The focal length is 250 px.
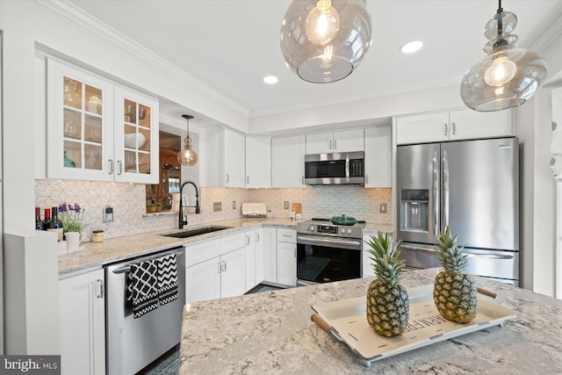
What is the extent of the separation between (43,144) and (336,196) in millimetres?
3187

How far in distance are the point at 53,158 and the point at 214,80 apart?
1587 mm

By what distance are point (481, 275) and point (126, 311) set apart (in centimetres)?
297

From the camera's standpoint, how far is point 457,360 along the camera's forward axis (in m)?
0.69

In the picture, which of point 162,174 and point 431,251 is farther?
point 162,174

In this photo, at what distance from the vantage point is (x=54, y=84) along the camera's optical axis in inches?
61.8

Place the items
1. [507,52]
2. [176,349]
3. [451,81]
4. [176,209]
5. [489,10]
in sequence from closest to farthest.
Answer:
[507,52] → [489,10] → [176,349] → [451,81] → [176,209]

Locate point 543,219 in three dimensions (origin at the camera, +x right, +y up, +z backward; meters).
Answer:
(2.14, -0.26, -2.00)

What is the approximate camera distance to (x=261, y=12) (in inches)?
63.9

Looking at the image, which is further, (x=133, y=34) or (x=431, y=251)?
(x=431, y=251)

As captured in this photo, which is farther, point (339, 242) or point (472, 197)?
point (339, 242)

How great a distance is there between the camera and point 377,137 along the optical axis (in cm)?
316

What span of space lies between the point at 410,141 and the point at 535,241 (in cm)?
135

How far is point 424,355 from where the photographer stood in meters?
0.71

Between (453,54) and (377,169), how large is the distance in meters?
1.40

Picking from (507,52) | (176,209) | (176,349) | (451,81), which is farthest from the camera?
(176,209)

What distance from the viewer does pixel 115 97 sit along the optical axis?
6.31 feet

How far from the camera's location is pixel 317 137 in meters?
3.51

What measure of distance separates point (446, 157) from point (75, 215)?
332 centimetres

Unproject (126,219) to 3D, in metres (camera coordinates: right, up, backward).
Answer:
(-1.49, -0.31, -2.37)

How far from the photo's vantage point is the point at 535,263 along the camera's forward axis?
6.66 ft

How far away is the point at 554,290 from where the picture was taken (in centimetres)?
196

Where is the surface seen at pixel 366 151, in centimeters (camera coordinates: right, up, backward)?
(112, 47, -321)
